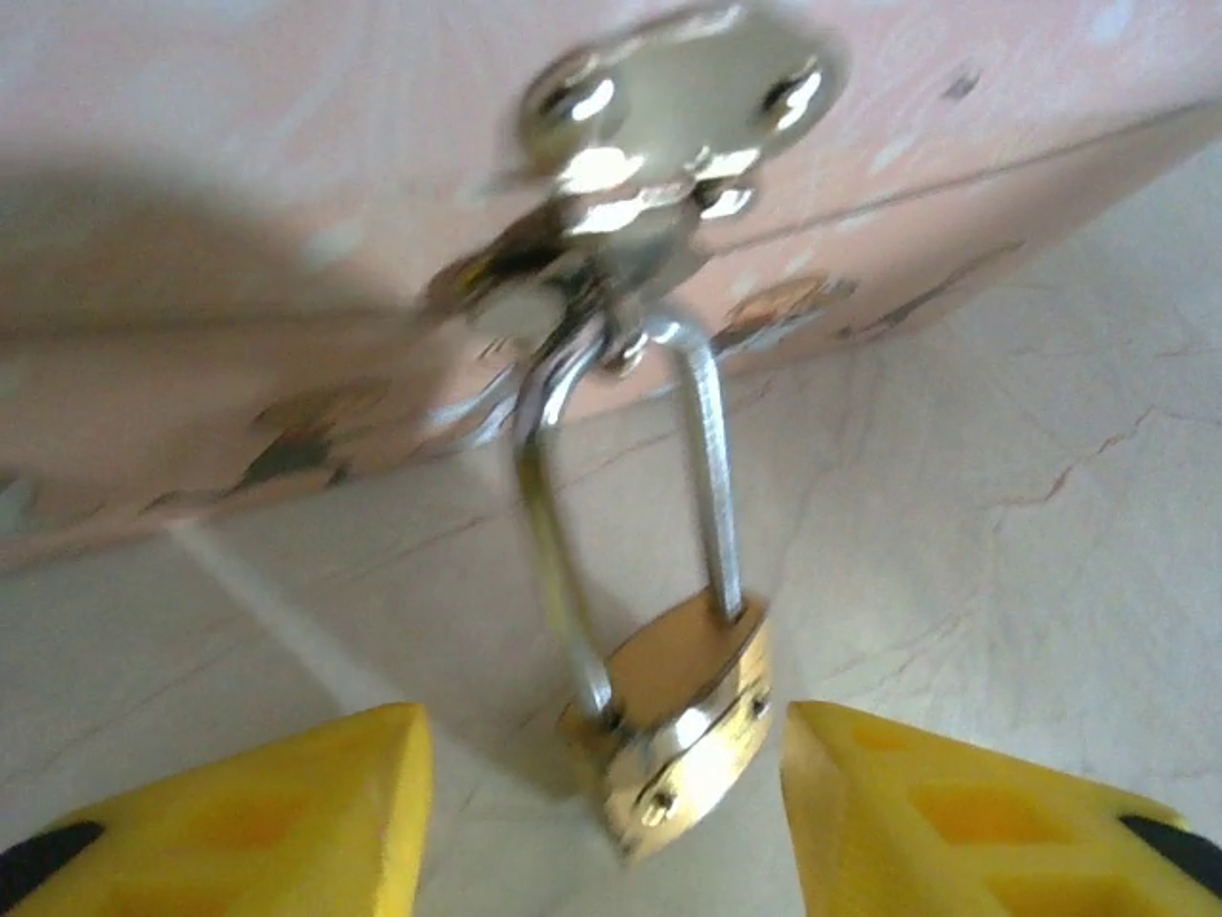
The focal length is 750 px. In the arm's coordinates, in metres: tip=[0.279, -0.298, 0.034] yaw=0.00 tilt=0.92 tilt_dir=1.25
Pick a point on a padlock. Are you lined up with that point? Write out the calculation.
Padlock: at (663, 725)
Spot straight below the gripper: (606, 744)
Offset right in the picture ≈ 0.003 m
Offset up in the picture ≈ 0.002 m
Picture right, in the arm's axes = (cos(yaw), sin(yaw)) = (cos(0.00), sin(0.00)) = (1.000, 0.000)
Picture up, in the arm's axes = (-sin(yaw), cos(yaw)) = (0.000, 1.000)
Move = offset right * picture right + offset up * picture up = 0.003 * (1.000, 0.000) + 0.002 * (0.000, 1.000) = (0.003, 0.002) m
Target = tip + move = (0.279, -0.298) + (0.003, 0.002) = (0.282, -0.296) m
Distance to move = sqrt(0.003^2 + 0.002^2) = 0.004 m
Lined up (within 0.02 m)? 0.004 < 0.02, so yes
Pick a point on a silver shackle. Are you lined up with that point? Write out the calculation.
Silver shackle: at (583, 339)
Spot straight below the gripper: (606, 744)
Offset right in the picture ≈ -0.019 m
Offset up in the picture ≈ 0.031 m
Picture right, in the arm's axes = (cos(yaw), sin(yaw)) = (cos(0.00), sin(0.00)) = (1.000, 0.000)
Picture up, in the arm's axes = (-sin(yaw), cos(yaw)) = (0.000, 1.000)
Move = offset right * picture right + offset up * picture up = -0.019 * (1.000, 0.000) + 0.031 * (0.000, 1.000) = (-0.019, 0.031) m
Target = tip + move = (0.279, -0.298) + (-0.019, 0.031) = (0.260, -0.267) m
Distance to move = sqrt((-0.019)^2 + 0.031^2) = 0.036 m
Lined up (within 0.02 m)? 0.036 >= 0.02, so no
